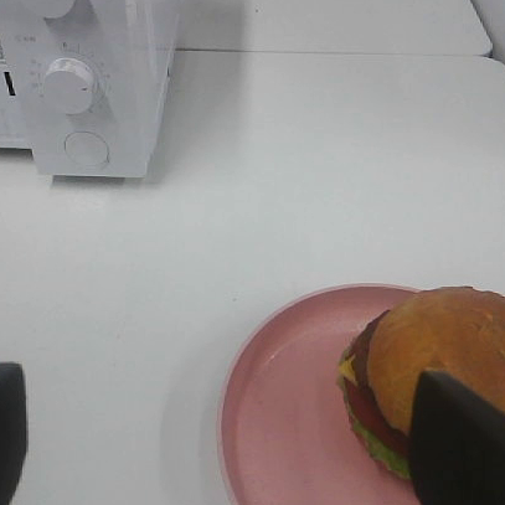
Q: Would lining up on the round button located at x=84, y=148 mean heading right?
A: no
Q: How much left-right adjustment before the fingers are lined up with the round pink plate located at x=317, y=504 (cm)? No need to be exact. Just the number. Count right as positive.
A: 5
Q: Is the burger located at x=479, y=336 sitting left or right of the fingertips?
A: right
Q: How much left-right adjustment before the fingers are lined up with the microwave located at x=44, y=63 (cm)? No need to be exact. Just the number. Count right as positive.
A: -12
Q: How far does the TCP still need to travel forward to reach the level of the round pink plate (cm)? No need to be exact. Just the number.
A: 16
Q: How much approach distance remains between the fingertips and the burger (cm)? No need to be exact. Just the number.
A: 15
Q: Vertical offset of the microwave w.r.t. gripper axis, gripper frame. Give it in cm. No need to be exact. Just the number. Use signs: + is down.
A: -4
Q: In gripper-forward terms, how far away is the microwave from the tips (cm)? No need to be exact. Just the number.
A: 36
